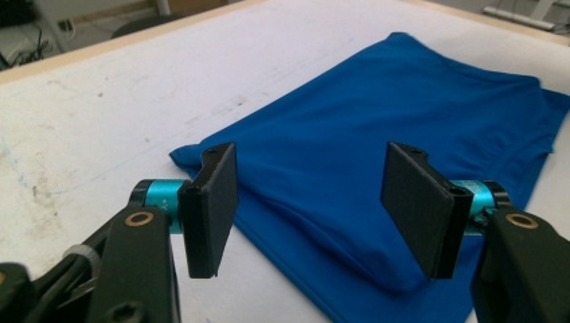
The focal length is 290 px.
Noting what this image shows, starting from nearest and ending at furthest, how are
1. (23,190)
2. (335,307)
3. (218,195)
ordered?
(218,195) < (335,307) < (23,190)

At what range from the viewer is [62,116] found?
281mm

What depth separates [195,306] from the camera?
16.4 cm

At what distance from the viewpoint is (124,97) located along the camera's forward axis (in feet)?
1.00

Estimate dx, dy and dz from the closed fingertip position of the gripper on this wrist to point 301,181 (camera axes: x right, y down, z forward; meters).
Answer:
(0.003, 0.007, 0.109)

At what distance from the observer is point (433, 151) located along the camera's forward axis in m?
0.25

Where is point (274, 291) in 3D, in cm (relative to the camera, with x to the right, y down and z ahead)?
(-0.6, 7.6, 17.0)

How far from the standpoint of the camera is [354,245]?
0.18 m

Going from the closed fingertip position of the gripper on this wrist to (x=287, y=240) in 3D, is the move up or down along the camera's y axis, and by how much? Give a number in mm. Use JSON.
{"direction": "down", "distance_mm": 44}

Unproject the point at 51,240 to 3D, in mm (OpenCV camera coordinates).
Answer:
(-153, 52, 190)

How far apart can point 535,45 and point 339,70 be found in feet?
1.03

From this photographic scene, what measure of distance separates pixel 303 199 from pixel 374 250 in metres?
0.06

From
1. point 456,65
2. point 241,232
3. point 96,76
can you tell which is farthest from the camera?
point 456,65

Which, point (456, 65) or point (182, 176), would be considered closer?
point (182, 176)

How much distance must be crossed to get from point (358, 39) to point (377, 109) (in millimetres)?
171

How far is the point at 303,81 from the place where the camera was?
333 millimetres

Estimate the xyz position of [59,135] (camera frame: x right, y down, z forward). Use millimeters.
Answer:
(-203, -24, 261)

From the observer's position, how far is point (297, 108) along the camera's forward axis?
11.41 inches

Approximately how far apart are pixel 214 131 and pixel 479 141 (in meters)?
0.24

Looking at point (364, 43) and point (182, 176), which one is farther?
point (364, 43)

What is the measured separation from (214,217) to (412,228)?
0.06 meters

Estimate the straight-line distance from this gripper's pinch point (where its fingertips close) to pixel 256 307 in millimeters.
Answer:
94

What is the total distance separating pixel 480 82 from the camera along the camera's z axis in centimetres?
33.4

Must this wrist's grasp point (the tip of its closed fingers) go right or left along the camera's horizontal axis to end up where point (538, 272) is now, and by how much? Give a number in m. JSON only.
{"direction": "right", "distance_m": 0.039}

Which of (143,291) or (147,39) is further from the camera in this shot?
(147,39)

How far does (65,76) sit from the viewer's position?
332 millimetres

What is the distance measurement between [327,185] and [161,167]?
0.438 ft
